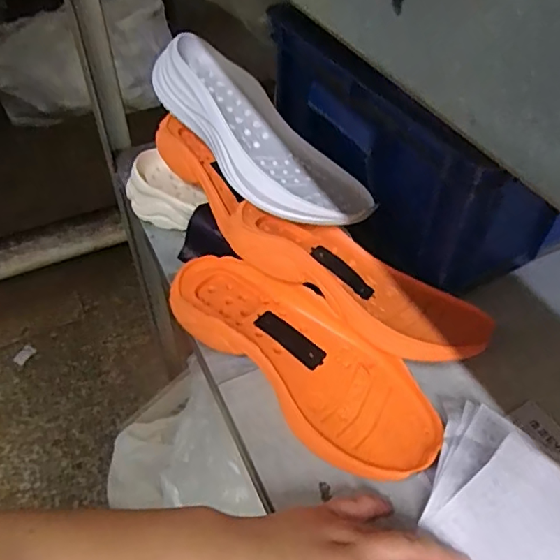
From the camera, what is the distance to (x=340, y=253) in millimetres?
507

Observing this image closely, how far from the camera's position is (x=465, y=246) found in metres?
0.483

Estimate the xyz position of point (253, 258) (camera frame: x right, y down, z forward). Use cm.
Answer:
(-2.4, -1.9, 47.6)

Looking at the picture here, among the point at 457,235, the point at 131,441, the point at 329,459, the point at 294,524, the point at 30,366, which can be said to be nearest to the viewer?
the point at 294,524

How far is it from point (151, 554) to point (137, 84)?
2671mm

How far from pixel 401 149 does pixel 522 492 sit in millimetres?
289

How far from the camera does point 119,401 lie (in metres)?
1.572

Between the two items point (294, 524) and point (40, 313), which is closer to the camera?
point (294, 524)

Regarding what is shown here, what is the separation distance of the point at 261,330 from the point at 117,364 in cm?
130.5

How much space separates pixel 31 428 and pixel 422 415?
56.17 inches

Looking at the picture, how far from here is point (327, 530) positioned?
0.328 metres

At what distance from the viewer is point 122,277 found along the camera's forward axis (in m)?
1.895

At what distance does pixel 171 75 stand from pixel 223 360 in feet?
1.006

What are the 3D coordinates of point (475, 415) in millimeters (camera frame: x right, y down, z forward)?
(148, 103, 404)

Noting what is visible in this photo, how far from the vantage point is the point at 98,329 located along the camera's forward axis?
5.898 ft

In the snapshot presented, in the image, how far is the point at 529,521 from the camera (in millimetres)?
328

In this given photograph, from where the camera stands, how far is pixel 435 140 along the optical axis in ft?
1.436

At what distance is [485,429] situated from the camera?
0.396 meters

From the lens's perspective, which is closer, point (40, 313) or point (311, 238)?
point (311, 238)

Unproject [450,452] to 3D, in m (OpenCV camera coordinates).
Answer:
(0.123, 0.125, 0.384)

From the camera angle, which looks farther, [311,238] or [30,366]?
[30,366]

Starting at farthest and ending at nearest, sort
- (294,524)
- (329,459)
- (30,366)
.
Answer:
(30,366)
(329,459)
(294,524)

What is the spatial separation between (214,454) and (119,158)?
523mm
